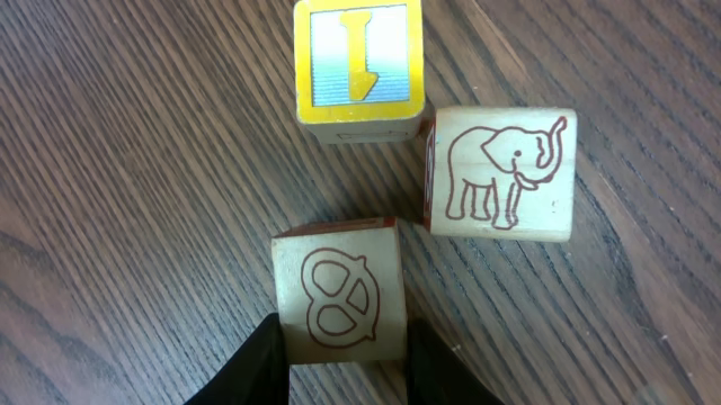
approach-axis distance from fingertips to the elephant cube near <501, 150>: 5 millimetres
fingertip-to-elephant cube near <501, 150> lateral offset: right by 32 millimetres
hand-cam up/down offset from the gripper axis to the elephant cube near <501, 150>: up by 48 millimetres
